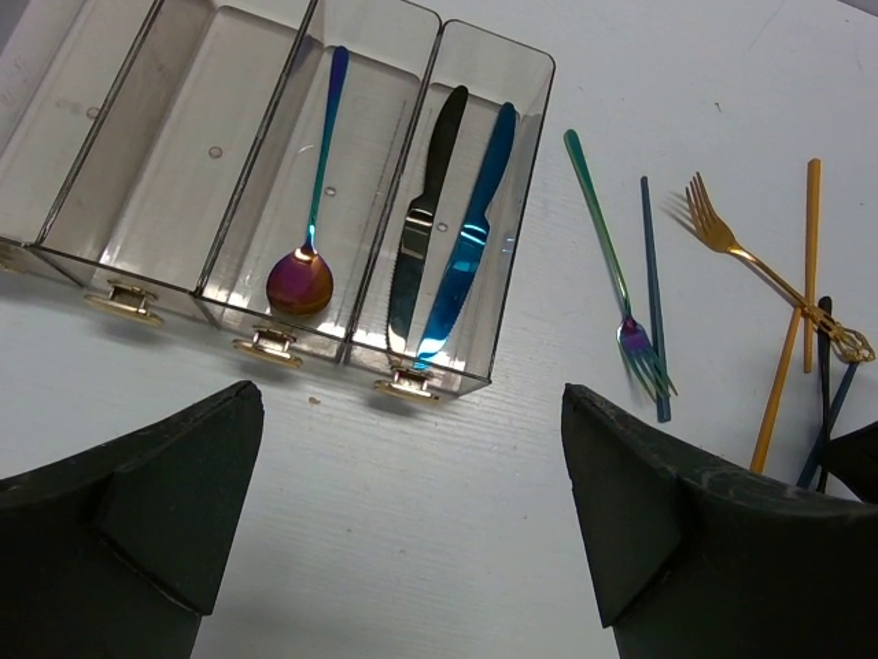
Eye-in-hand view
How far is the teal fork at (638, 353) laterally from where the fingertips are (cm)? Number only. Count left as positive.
-15.2
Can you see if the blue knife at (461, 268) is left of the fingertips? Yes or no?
No
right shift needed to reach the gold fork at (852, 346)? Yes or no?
Yes
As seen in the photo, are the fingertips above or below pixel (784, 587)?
Above
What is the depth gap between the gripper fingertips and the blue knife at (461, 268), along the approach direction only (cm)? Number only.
18.4
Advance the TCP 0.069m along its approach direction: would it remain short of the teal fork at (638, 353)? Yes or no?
Yes
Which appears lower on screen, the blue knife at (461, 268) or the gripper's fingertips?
The gripper's fingertips
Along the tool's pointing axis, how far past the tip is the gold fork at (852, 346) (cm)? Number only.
17.7
